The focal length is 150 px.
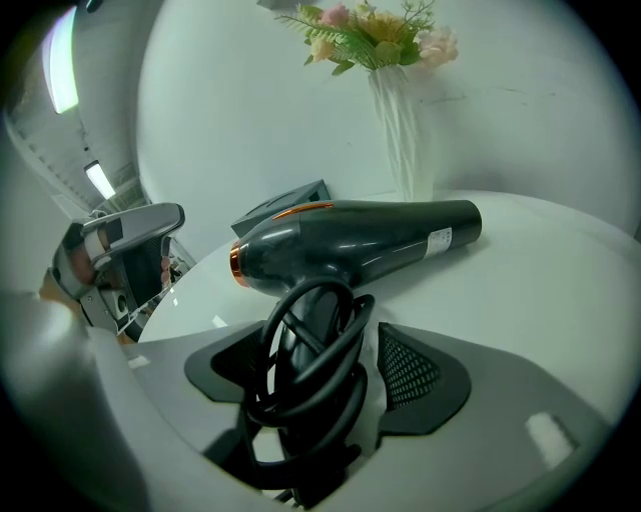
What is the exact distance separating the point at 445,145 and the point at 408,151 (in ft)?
0.41

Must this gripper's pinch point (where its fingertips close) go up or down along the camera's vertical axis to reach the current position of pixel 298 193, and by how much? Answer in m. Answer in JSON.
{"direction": "up", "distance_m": 0.180}

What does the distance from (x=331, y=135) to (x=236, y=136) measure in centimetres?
31.5

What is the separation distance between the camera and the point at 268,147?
1.160 ft

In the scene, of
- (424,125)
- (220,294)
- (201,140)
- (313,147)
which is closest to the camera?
(424,125)

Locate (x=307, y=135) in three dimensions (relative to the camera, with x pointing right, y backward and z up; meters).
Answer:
(-0.031, -0.294, 0.263)

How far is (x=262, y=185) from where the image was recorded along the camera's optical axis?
0.46 m

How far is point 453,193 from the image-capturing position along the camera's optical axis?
216mm

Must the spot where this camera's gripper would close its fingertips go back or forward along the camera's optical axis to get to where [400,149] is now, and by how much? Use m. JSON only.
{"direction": "forward", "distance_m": 0.054}

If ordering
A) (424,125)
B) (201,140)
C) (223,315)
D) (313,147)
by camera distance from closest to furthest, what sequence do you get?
(424,125) → (223,315) → (313,147) → (201,140)

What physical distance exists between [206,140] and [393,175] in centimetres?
66.6

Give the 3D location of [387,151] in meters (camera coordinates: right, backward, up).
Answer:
(0.091, -0.178, 0.139)

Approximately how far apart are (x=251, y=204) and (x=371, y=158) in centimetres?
46.2

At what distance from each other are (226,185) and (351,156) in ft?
1.73

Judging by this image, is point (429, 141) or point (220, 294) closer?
point (429, 141)

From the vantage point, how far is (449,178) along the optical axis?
218 mm

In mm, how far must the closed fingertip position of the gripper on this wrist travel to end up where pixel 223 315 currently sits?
196

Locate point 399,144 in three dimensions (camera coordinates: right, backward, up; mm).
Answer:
(99, -157, 136)

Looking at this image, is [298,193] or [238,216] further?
[238,216]

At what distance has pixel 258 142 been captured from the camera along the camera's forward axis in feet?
1.16

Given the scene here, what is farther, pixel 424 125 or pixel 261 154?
pixel 261 154

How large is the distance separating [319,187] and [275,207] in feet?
0.38

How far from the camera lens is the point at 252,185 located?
18.78 inches

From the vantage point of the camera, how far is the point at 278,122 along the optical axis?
0.968 feet

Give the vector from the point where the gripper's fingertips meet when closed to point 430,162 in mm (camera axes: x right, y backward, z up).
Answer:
(153, -53, 172)

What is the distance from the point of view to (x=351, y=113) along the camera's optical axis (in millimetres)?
229

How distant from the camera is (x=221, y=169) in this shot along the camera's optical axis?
491 mm
